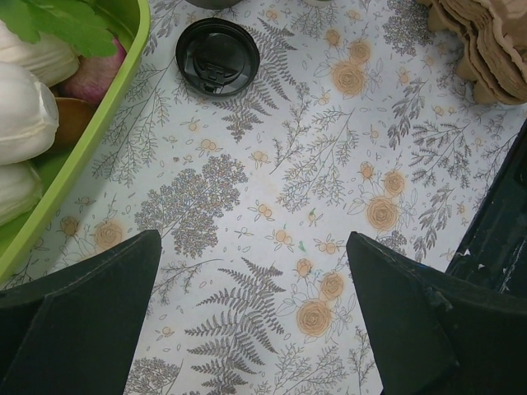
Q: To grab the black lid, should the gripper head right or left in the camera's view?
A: Left
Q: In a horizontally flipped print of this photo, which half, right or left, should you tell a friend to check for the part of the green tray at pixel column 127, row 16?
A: Right
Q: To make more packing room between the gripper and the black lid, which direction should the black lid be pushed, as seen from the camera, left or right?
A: Left
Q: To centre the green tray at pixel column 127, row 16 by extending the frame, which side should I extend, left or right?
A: Left
